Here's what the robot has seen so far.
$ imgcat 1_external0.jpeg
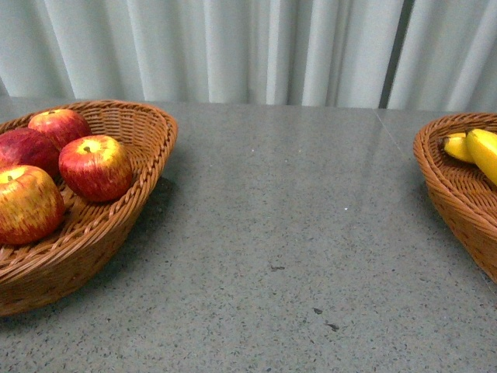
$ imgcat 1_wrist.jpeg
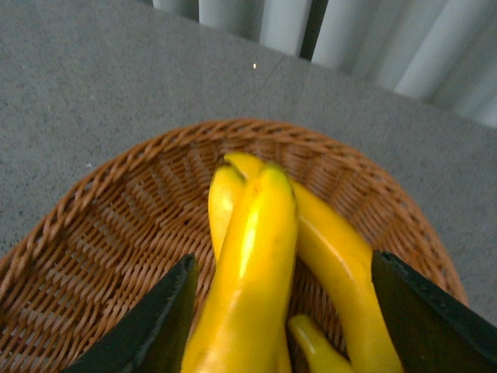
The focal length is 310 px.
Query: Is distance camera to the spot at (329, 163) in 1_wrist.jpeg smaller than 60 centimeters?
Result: Yes.
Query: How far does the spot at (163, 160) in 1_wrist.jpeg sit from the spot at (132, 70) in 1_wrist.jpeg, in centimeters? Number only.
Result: 20.0
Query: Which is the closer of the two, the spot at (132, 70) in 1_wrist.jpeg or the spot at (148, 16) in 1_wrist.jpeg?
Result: spot at (132, 70) in 1_wrist.jpeg
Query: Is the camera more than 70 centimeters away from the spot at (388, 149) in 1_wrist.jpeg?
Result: No.
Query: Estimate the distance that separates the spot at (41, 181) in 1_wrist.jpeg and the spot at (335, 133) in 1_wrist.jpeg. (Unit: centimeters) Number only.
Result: 29.3
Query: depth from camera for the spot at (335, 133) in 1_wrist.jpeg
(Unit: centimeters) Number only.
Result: 33.9
